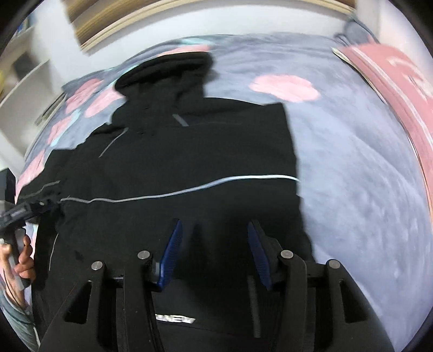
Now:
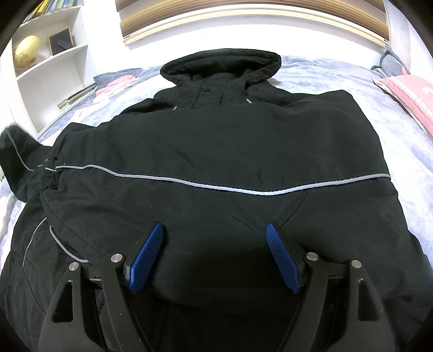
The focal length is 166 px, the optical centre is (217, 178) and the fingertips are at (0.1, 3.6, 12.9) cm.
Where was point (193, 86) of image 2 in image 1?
[139, 102]
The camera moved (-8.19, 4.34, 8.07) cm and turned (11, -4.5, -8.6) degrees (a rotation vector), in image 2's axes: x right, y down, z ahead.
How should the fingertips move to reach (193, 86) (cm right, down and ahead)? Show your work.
In image 1: (139, 102)
Lens distortion: too large to triangulate
Estimated depth ≈ 27.5 cm
Right of the camera ≈ -4.6 cm
Down from the camera ≈ -17.3 cm
From the fingertips = (right, down, depth) - fingertips = (-4.6, -17.3, 27.5) - (0.1, 3.6, 12.9) = (-4.7, -20.9, 14.6) cm
If I closed now, would that point be between the fingertips? no
